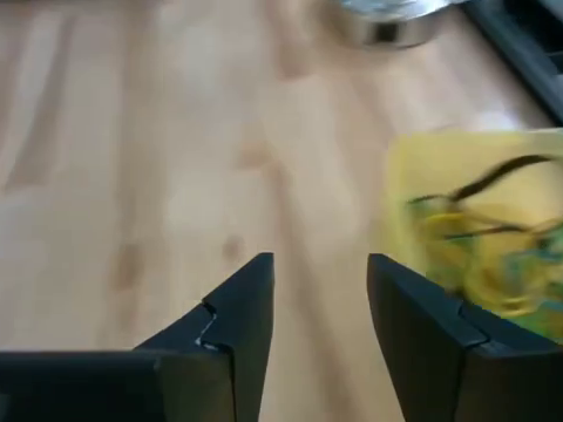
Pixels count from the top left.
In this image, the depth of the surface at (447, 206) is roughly 0.260 m.
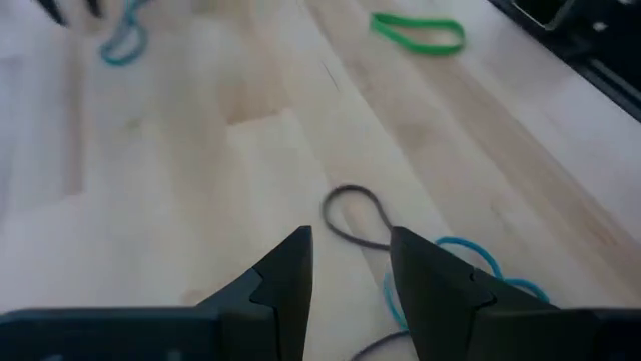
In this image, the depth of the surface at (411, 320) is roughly 0.089 m.
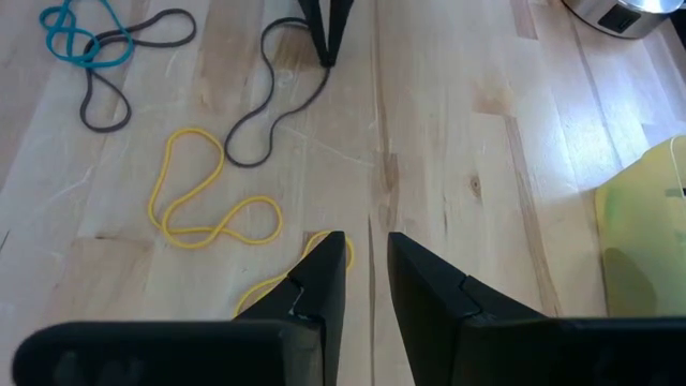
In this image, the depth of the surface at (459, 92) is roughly 0.294 m.
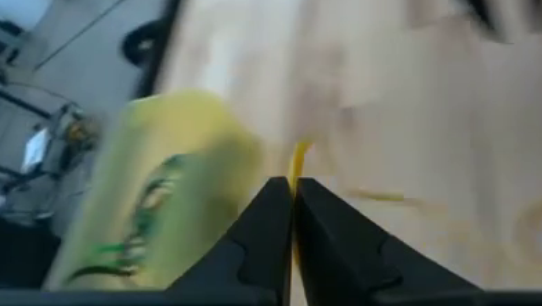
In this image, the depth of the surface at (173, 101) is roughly 0.348 m.
